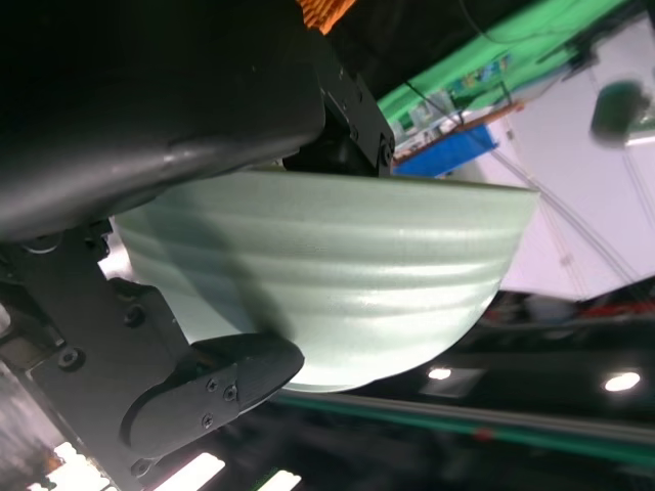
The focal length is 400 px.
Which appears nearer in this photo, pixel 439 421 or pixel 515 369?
pixel 439 421

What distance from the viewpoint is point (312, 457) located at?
4.63 metres

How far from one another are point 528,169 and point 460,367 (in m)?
3.51

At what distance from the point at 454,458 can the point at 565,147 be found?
3205 millimetres

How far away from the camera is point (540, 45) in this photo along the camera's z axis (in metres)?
0.83

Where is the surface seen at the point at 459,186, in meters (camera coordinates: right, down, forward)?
(0.046, -0.022, 0.149)

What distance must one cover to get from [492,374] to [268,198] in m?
4.90

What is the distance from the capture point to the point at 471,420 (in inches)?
143.97

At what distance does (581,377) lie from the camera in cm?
380.2

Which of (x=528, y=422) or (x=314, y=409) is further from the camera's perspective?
(x=314, y=409)

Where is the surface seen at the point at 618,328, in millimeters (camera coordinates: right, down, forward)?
(3020, 873, 4215)

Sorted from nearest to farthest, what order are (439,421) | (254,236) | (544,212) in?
(254,236)
(544,212)
(439,421)

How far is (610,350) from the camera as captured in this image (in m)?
3.96

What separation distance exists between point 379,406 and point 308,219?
4.78 m

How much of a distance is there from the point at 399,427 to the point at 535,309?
2.40 metres

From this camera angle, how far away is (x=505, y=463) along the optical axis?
138.33 inches

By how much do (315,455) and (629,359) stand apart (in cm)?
341.8

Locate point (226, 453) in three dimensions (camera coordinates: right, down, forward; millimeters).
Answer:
(-1460, 2794, 5376)

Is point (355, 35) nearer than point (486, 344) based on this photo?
Yes

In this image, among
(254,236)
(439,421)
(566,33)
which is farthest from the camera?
(439,421)

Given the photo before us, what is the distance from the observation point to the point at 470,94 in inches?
38.68

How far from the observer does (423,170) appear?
1.05m

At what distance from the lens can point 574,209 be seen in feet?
6.15
